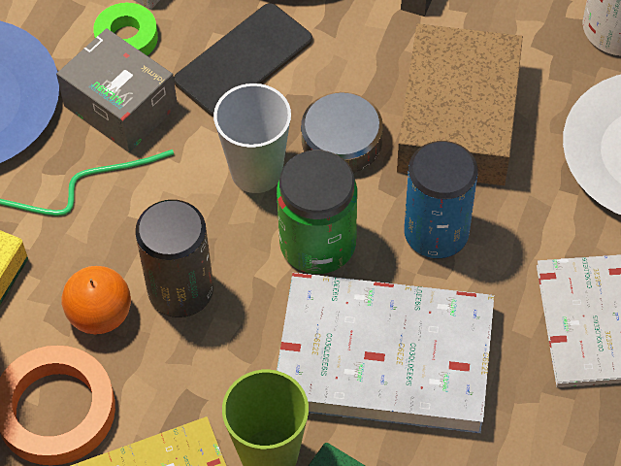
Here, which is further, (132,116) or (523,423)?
(132,116)

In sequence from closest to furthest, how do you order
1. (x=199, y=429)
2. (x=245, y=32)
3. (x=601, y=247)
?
(x=199, y=429)
(x=601, y=247)
(x=245, y=32)

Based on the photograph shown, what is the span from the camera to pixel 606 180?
1657 millimetres

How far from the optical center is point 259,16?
1770 mm

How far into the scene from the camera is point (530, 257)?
5.318 feet

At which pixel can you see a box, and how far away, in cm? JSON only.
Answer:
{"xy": [462, 96], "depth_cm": 165.6}

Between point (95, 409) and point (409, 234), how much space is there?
355mm

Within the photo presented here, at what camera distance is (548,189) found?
166.2 cm

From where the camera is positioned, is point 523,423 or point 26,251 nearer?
point 523,423

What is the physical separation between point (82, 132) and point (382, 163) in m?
0.319

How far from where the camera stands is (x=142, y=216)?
59.44 inches

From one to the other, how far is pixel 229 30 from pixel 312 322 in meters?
0.388

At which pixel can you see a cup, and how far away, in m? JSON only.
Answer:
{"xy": [266, 417], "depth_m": 1.507}

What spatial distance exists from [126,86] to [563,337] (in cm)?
51.1

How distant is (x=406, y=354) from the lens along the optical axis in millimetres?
1537

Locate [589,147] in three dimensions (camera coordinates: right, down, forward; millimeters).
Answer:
(290, -89, 1677)

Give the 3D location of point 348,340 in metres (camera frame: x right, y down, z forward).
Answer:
(0.037, 0.103, 1.546)

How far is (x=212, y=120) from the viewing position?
67.35 inches

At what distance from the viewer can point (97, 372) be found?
1.535m
